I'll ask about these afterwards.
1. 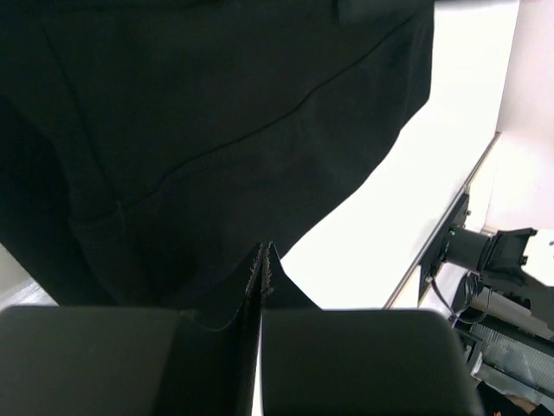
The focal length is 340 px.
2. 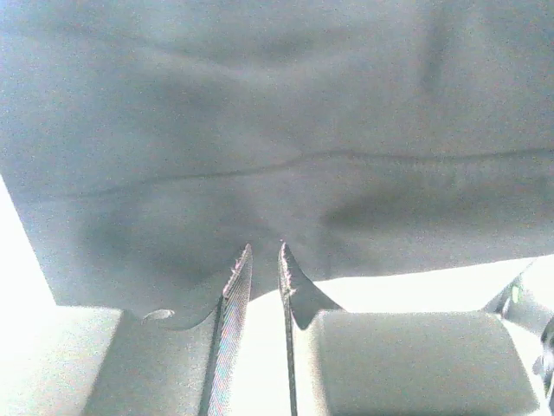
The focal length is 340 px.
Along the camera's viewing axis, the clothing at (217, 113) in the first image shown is 15.6 cm out.
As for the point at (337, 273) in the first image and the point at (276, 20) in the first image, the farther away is the point at (337, 273) in the first image.
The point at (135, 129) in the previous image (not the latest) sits 12.9 cm from the camera.
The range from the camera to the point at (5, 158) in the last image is 14.0 cm.
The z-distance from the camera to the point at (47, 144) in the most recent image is 14.4 cm.
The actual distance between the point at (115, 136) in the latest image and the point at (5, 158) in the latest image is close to 4.4 cm.
